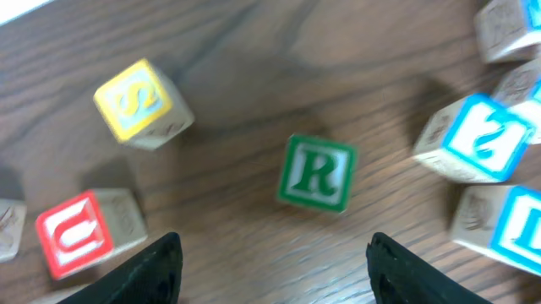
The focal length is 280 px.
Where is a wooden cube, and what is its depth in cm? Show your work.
Position in the image: (12, 207)
Endpoints: (13, 200), (13, 257)
Span in the image = 257 - 200 = 57 px
Real span: about 3.2 cm
Distance = focal length * real span / span in the image = 280 * 3.2 / 57 = 15.7 cm
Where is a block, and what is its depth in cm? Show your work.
Position in the image: (141, 105)
Endpoints: (119, 73), (165, 141)
Span in the image = sqrt((165 - 119)^2 + (141 - 73)^2) = 82 px
Real span: about 4.0 cm
Distance = focal length * real span / span in the image = 280 * 4.0 / 82 = 13.7 cm
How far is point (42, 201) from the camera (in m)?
0.156
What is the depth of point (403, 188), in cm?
14.5
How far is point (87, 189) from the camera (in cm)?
15.5
